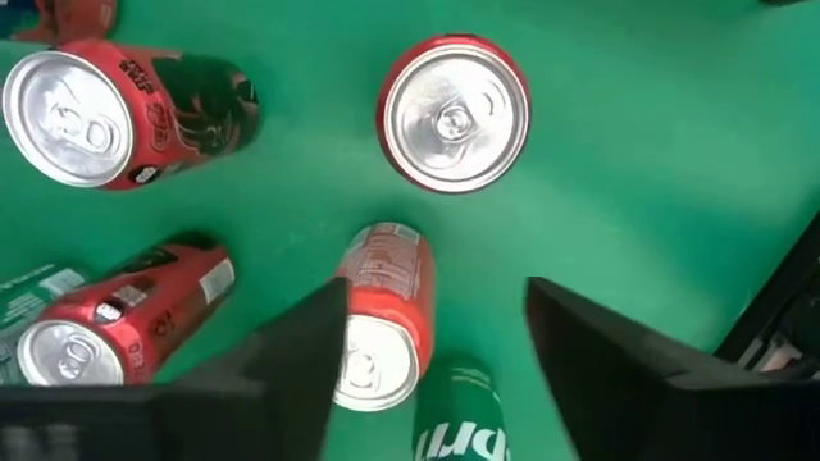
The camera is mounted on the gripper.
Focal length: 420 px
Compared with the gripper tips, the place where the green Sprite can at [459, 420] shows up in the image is lower.
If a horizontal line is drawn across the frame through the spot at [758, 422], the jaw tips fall above it.
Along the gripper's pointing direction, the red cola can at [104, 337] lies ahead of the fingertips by 0.077 m.
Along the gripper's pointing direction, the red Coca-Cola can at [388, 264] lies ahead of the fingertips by 0.110 m.
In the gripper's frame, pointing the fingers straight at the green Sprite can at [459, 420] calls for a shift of 0.022 m to the right and 0.154 m down.
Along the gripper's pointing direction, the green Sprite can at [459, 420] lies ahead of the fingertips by 0.110 m.
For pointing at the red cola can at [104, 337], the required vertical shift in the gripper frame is down.
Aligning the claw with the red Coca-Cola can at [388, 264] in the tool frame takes 0.021 m to the left and 0.042 m down.
